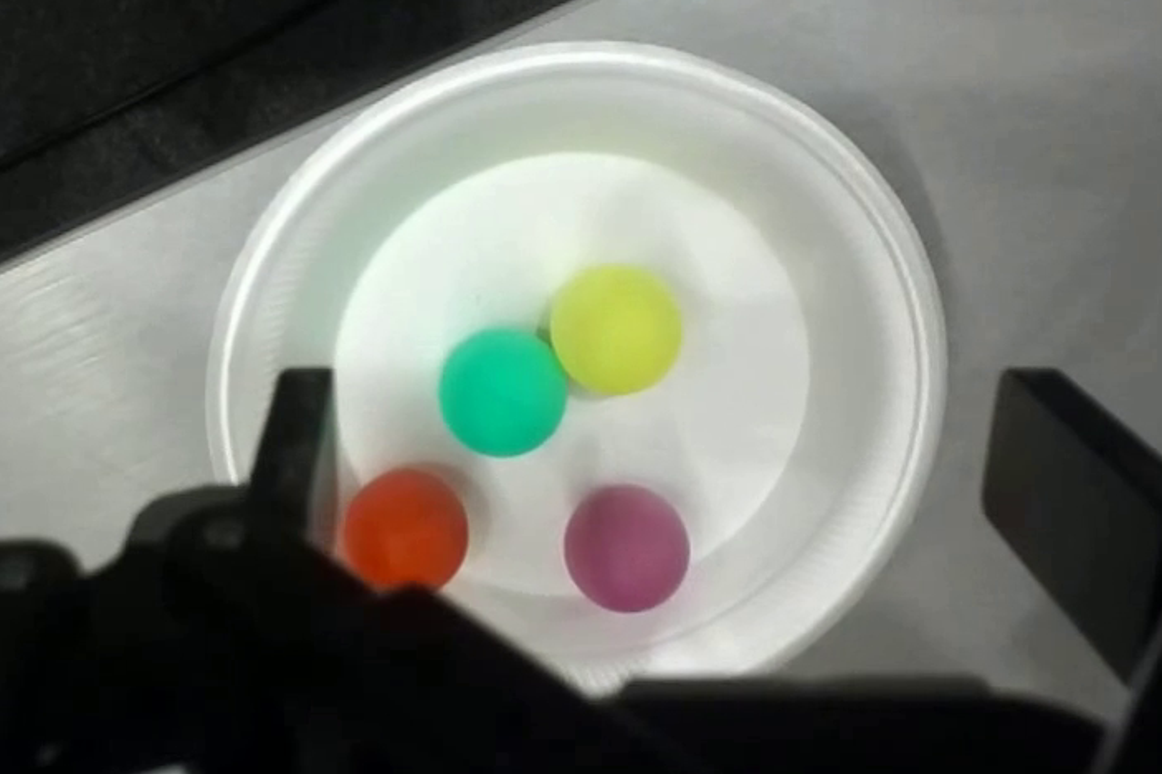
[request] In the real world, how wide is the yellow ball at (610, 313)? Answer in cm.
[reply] 3.9 cm.
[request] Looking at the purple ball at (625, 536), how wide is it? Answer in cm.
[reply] 3.8 cm.
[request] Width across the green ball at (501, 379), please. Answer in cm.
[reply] 3.8 cm.
